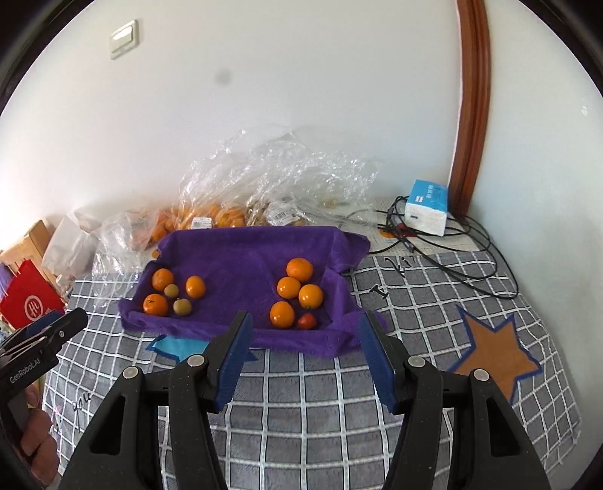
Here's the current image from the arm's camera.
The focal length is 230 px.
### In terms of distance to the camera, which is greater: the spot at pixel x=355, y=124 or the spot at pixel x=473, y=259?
spot at pixel x=355, y=124

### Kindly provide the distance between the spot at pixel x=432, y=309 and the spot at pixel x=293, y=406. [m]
0.230

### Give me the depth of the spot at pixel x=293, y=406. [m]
0.219

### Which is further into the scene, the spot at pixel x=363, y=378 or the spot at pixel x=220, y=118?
spot at pixel x=220, y=118

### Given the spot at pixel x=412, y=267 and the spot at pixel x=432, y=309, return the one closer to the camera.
spot at pixel x=432, y=309

